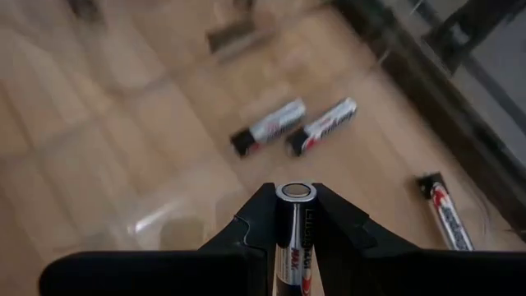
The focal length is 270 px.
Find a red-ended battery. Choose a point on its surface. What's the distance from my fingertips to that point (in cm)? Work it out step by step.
Where the fingertips would meet: pixel (291, 194), depth ≈ 10.9 cm
Red-ended battery: pixel (247, 140), depth ≈ 16.9 cm
Forward = object depth − fingertip depth = 16.9 − 10.9 = 6.0 cm
Right of the fingertips ≈ -2.1 cm
Down from the fingertips ≈ -2.4 cm
Distance = √(forward² + right² + down²) = √(6.0² + (-2.1)² + (-2.4)²) = 6.8 cm
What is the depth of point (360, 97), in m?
0.19
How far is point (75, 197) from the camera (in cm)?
15.9
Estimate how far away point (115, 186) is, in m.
0.16
